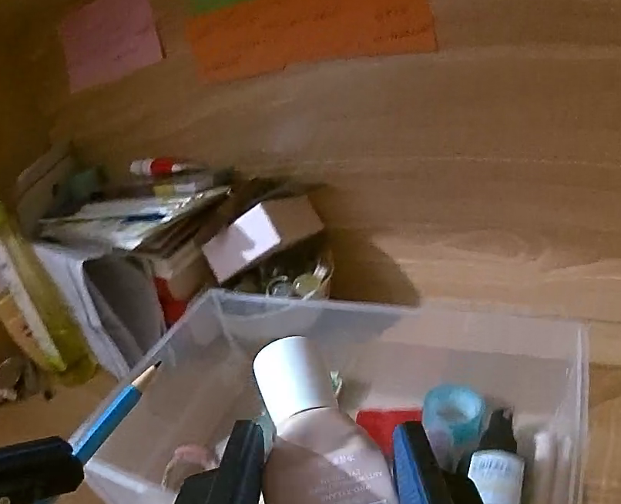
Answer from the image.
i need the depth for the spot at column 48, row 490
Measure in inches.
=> 6.2 in
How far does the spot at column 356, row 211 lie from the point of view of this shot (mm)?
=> 393 mm
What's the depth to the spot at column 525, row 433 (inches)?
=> 10.2 in
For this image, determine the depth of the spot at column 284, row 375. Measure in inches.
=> 5.0 in
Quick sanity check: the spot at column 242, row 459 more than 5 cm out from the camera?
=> yes
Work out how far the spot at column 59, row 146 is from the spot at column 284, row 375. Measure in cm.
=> 49.6 cm
